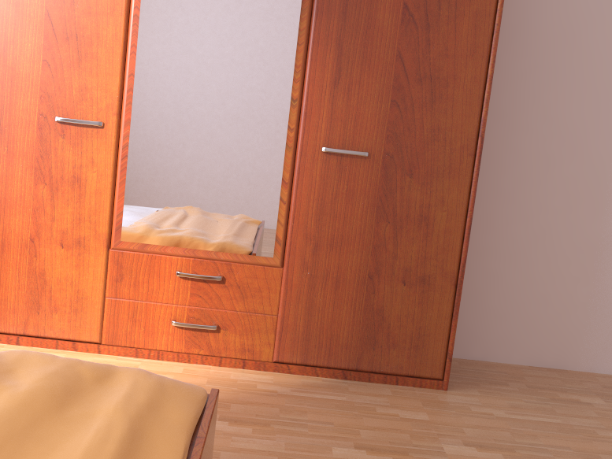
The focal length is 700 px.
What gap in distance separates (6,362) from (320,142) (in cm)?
144

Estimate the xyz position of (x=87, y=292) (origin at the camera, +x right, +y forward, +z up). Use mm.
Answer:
(-860, 2736, -247)

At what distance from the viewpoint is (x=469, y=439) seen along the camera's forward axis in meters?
2.37

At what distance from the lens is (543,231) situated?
322cm

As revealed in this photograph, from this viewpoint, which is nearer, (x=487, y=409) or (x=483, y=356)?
(x=487, y=409)

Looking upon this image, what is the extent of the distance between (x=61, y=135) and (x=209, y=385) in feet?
3.62

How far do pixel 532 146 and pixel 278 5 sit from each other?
1.34 m

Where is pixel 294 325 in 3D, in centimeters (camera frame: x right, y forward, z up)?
(-4, 278, -38)

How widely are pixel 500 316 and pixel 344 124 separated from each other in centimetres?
126

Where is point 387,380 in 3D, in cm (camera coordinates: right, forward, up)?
(33, 281, -61)

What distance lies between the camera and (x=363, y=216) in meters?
2.72

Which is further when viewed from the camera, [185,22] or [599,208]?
[599,208]

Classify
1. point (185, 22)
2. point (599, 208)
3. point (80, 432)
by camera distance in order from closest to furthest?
point (80, 432) → point (185, 22) → point (599, 208)

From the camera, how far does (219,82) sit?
263 cm

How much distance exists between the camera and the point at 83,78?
2625 millimetres

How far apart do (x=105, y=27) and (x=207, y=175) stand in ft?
2.19

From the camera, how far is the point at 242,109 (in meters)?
2.65

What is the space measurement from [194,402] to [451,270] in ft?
4.70

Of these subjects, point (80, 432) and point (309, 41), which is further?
point (309, 41)

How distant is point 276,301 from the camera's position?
2768 millimetres

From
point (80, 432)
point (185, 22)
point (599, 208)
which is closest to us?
point (80, 432)

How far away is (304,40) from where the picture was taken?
2628 mm

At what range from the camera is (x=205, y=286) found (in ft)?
9.03
